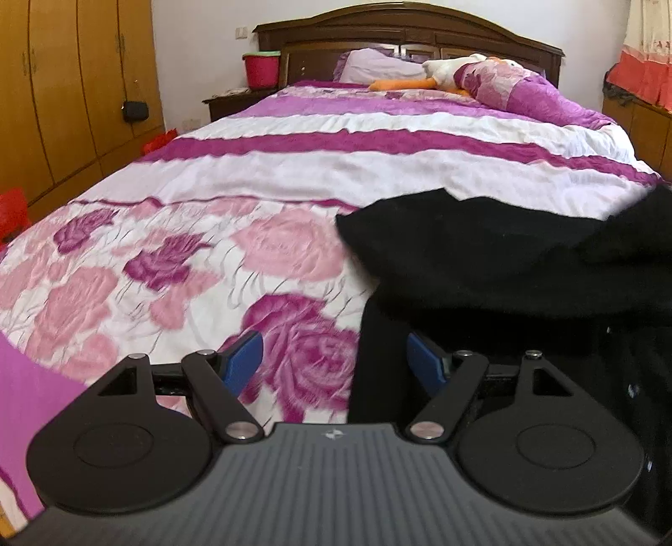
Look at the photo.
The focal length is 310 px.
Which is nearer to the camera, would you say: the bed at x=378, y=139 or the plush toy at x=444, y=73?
bed

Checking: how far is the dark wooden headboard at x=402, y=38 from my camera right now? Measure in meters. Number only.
1.617

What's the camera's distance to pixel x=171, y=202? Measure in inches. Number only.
15.2

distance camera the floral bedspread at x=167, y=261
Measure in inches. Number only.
10.6

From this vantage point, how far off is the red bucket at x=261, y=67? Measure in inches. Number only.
66.4

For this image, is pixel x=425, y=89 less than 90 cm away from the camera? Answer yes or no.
no

